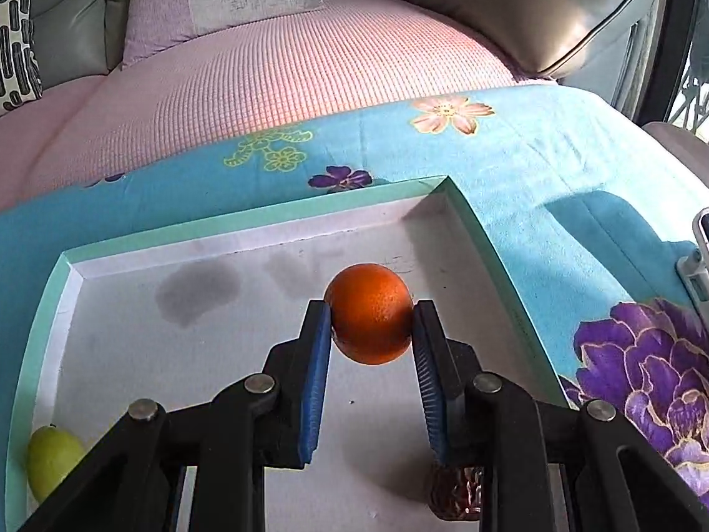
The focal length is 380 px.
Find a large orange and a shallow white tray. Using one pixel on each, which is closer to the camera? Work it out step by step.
Large orange: pixel (370, 301), depth: about 11.7 cm
Shallow white tray: pixel (169, 315), depth: about 21.2 cm
Compare the depths: 11.7 < 21.2
Closer: large orange
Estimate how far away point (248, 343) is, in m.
0.197
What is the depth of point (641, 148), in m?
0.293
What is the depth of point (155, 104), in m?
0.428
